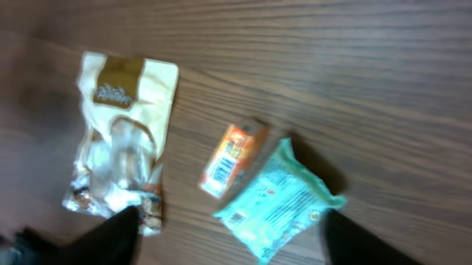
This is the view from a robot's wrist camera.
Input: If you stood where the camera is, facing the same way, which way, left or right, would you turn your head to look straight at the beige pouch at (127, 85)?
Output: left
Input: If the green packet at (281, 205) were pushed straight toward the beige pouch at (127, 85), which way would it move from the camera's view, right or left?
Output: left
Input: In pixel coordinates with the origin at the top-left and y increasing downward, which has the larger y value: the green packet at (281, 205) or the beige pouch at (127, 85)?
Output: the green packet
